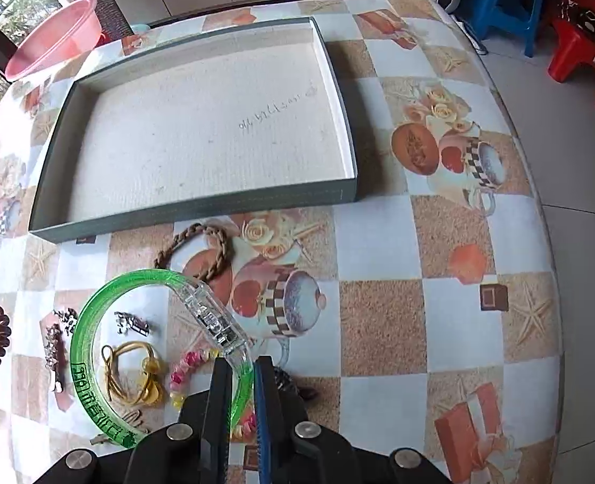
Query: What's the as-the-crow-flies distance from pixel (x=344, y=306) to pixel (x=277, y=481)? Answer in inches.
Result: Somewhere around 6.8 inches.
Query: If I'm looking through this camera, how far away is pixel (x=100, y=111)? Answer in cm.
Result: About 31.7 centimeters from the camera.
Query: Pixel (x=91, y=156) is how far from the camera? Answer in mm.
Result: Maybe 292 millimeters.
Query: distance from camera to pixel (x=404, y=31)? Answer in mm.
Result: I'd say 322 millimeters.
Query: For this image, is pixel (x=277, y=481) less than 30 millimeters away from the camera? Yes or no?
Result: No
